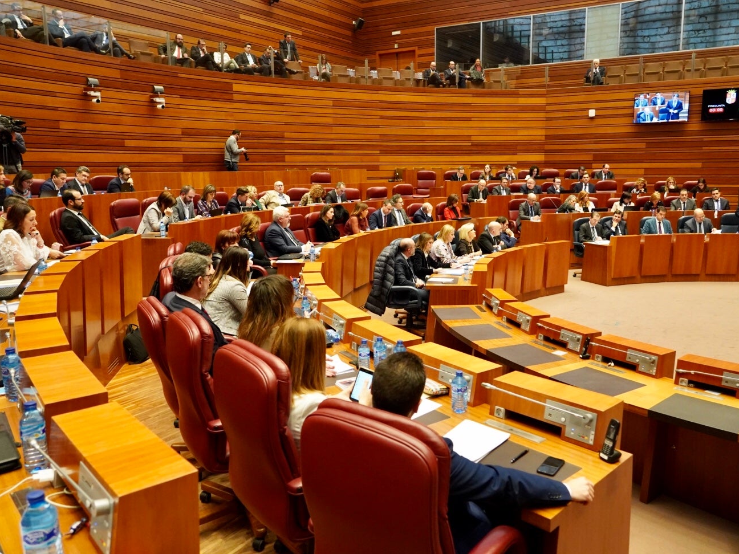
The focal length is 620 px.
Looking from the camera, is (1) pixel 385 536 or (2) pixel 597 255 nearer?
(1) pixel 385 536

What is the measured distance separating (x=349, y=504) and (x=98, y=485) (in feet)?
1.72

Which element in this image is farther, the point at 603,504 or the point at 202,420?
the point at 202,420

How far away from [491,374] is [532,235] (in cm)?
731

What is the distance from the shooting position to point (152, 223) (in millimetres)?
6369

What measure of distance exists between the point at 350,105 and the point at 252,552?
1155 cm

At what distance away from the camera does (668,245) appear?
336 inches

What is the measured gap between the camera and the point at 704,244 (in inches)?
337

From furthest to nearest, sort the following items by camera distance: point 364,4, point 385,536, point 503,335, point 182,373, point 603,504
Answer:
point 364,4 > point 503,335 > point 182,373 > point 603,504 > point 385,536

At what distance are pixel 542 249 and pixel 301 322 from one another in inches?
241

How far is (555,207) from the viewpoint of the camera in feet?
36.1

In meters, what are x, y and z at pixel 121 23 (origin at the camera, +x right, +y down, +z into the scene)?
(-3.90, -4.00, 9.92)

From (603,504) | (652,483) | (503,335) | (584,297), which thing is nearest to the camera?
(603,504)

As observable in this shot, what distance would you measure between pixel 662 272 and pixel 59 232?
24.5ft

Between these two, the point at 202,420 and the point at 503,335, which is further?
the point at 503,335

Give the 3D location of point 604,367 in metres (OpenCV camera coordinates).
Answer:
(1.24, 0.48, 3.27)

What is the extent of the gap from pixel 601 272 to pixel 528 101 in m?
7.30

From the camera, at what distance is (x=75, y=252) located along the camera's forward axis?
193 inches

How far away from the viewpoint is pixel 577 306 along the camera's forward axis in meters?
7.19

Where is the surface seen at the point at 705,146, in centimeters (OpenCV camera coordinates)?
(713, -277, 1305)

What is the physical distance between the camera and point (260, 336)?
2.57 meters

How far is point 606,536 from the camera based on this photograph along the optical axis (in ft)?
6.30

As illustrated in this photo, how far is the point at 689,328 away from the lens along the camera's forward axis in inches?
243
